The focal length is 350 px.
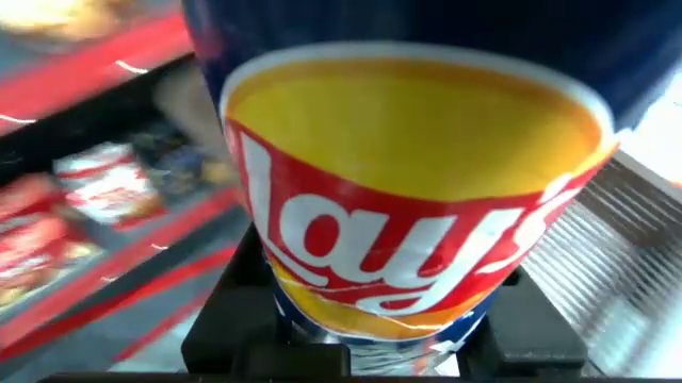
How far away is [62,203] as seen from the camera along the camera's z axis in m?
0.571

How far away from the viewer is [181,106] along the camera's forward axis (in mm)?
428

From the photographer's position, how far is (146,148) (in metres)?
0.589

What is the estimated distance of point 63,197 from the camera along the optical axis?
1.864ft

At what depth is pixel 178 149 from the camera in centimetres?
61.2

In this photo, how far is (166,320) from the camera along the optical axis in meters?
0.909

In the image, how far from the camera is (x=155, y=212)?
2.152ft
